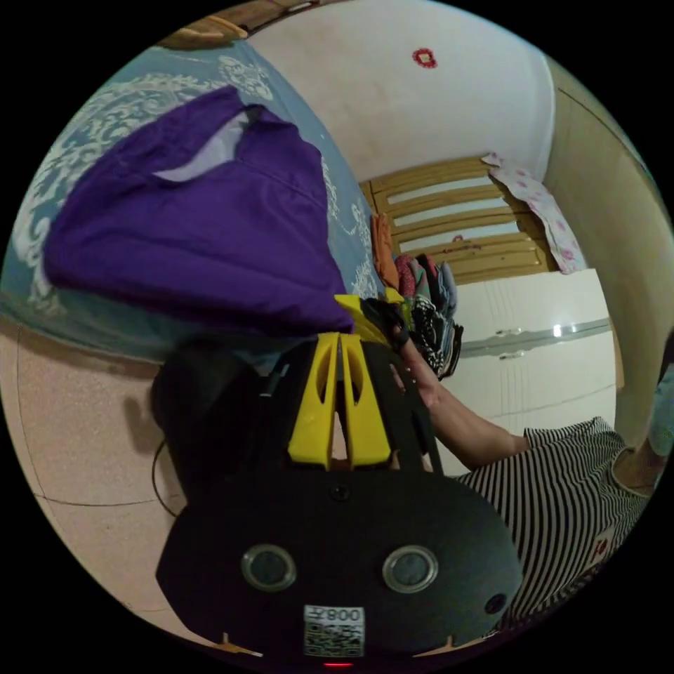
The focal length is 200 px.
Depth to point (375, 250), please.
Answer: It's 118.5 centimeters away.
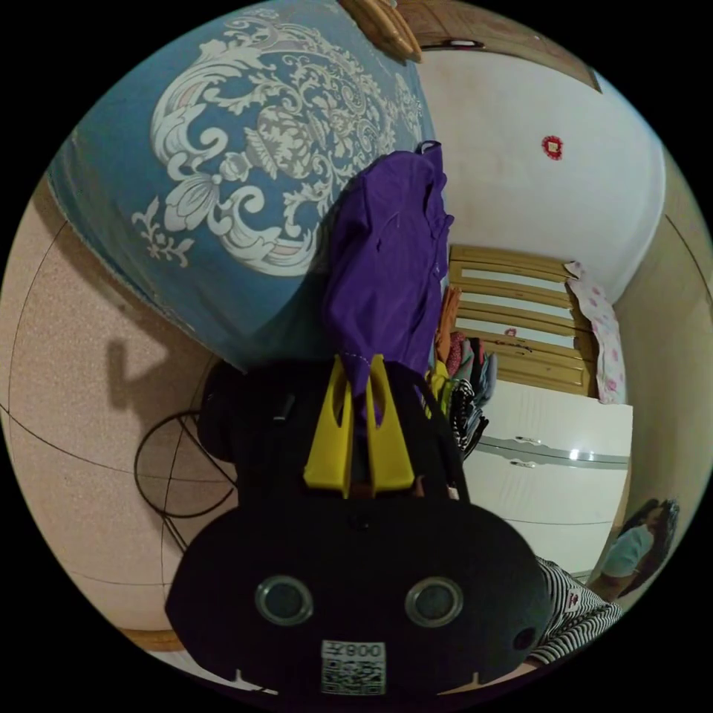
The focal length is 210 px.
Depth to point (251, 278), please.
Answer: It's 17.3 centimeters away.
